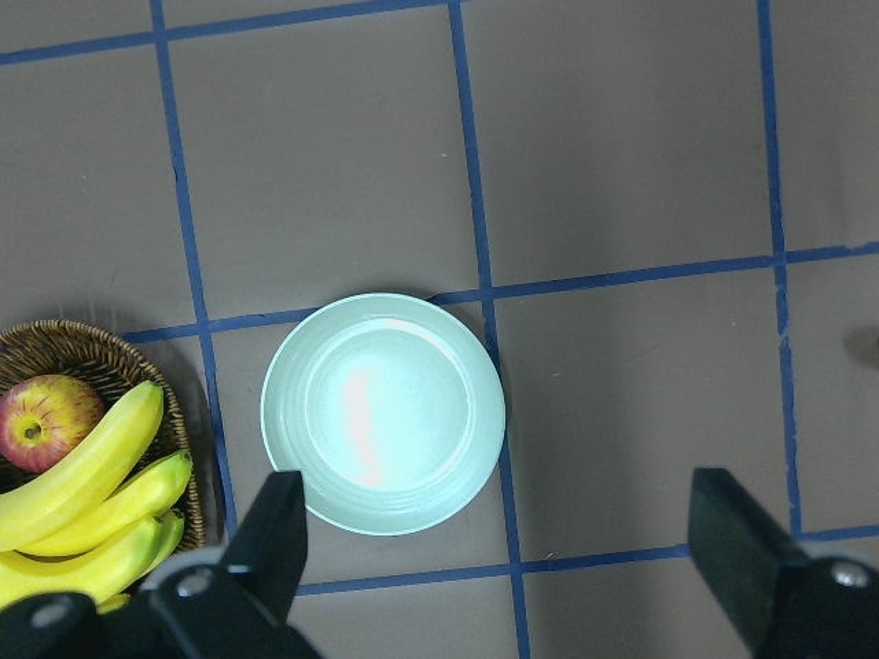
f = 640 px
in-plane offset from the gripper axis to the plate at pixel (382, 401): Left: 0.075 m, down: 0.098 m.
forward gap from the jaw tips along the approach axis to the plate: 0.356 m.
